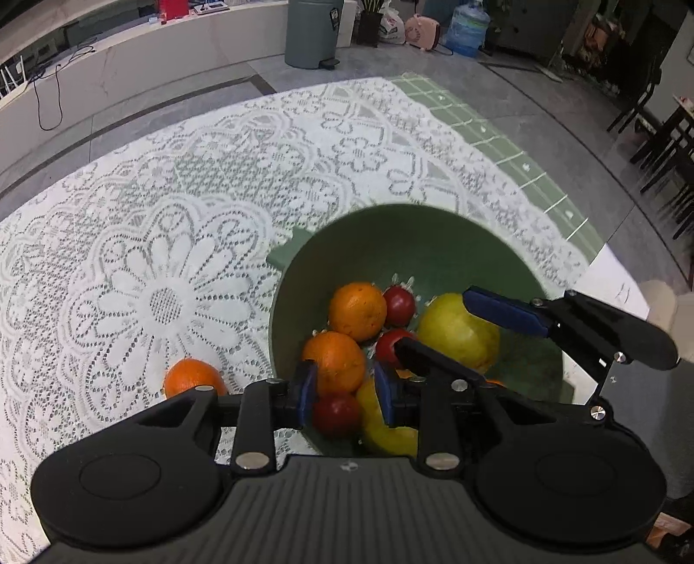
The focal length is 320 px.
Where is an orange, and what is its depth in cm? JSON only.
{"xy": [358, 310], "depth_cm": 22.8}
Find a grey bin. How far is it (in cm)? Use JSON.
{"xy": [312, 22], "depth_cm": 105.4}
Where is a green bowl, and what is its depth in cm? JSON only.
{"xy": [434, 245], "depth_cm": 25.2}
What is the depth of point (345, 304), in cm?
22.9
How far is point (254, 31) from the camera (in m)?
1.12
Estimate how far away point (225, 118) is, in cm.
37.4
